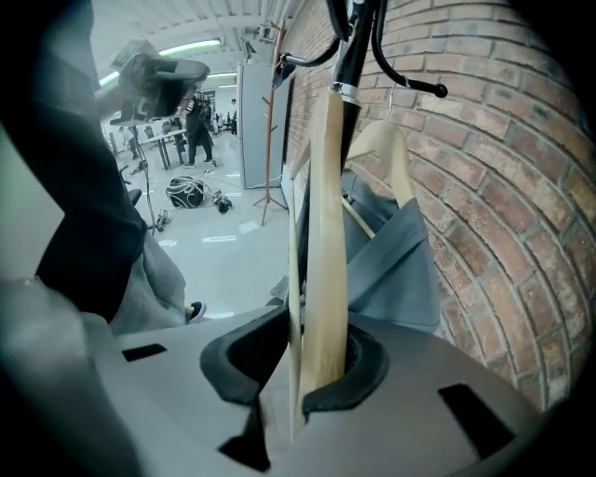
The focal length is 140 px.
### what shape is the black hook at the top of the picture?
it's curved, with a small rounded knob at the end.

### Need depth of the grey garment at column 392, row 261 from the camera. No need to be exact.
~16 centimeters

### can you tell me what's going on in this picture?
a gripper is up close to a hanger on a rack beside a wall, with a bright room and some people in the background.

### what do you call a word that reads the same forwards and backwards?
it's called a palindrome.

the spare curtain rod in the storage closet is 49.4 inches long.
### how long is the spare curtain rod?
49.4 inches

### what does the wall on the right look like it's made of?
reddish brick

